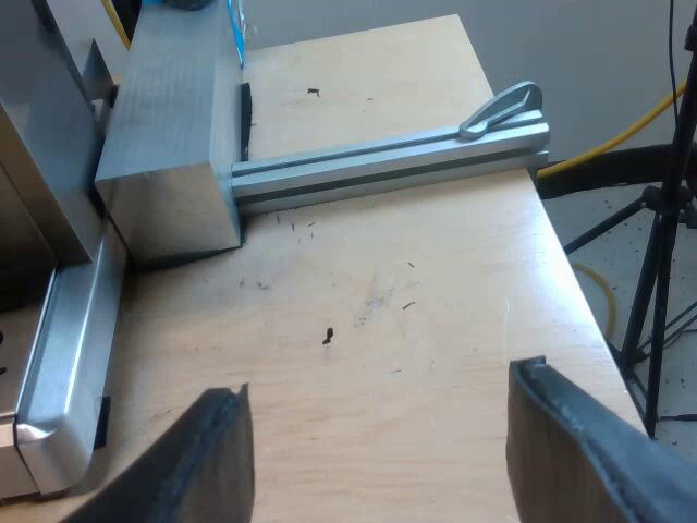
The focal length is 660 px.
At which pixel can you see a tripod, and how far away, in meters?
[653, 271], 0.994 meters

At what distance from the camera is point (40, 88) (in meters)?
0.402

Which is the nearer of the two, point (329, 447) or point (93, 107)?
point (329, 447)

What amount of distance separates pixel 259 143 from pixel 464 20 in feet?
2.492

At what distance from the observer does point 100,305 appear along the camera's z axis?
0.408 meters

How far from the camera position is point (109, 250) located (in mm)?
442

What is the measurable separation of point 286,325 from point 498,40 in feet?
3.207

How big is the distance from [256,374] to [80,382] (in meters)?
0.099

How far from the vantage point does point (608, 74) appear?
1324 mm

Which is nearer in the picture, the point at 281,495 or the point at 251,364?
the point at 281,495

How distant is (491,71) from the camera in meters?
1.286

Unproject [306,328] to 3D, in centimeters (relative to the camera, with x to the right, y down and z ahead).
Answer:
(-3.4, 3.6, 42.9)

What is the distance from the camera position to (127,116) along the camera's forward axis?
0.484 meters

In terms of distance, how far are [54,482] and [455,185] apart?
331 millimetres

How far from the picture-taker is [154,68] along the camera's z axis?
1.744 feet

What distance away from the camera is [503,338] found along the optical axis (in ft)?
1.321

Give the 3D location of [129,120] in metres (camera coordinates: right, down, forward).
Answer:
(-0.164, -0.110, 0.480)

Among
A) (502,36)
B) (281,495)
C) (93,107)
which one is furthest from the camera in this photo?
(502,36)
